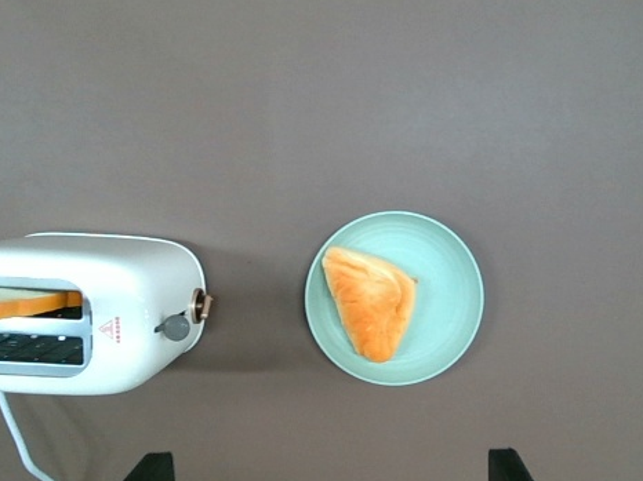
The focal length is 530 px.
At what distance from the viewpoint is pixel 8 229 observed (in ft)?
2.133

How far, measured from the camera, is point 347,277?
57.0 cm

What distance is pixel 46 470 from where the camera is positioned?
670 millimetres

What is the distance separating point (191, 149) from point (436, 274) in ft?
1.022

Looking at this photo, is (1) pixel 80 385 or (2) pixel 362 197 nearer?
(1) pixel 80 385

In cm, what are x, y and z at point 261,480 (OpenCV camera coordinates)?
(-7.2, 29.3, 64.3)

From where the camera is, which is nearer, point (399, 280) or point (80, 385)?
point (80, 385)

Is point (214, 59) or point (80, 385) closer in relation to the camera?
point (80, 385)

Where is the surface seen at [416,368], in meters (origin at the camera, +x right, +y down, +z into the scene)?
(0.109, 0.148, 0.600)

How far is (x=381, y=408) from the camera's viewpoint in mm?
620

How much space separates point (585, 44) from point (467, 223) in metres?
0.234

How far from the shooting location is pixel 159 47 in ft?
2.015

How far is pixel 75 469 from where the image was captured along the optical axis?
0.666 metres

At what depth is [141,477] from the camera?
4.75 inches

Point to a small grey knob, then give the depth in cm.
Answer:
(174,327), 49.8 cm

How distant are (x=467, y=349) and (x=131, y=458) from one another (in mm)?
427

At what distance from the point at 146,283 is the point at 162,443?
0.260 m

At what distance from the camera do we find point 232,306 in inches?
24.77
